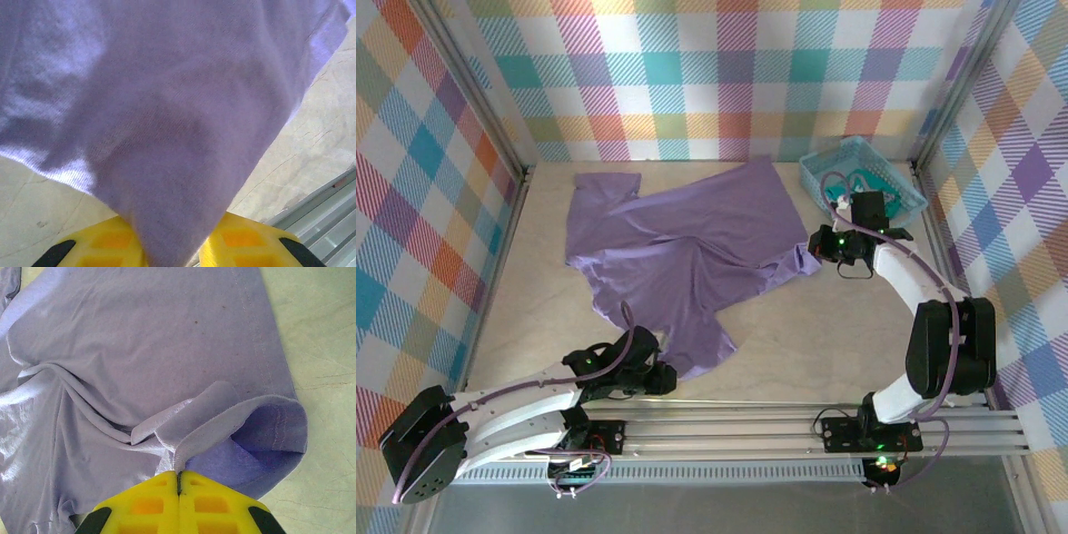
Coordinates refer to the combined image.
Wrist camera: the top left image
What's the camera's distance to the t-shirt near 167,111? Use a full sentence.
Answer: Along the camera's viewing axis, the t-shirt near 167,111 is 8.3 cm out.
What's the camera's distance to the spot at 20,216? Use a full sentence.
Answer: Along the camera's viewing axis, the spot at 20,216 is 7.1 cm out.
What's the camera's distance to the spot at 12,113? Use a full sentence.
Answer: Along the camera's viewing axis, the spot at 12,113 is 6.6 cm out.
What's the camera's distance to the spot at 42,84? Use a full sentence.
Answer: Along the camera's viewing axis, the spot at 42,84 is 6.9 cm out.
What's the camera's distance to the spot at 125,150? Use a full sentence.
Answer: Along the camera's viewing axis, the spot at 125,150 is 7.9 cm out.
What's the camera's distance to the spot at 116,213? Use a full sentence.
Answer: Along the camera's viewing axis, the spot at 116,213 is 8.1 cm out.
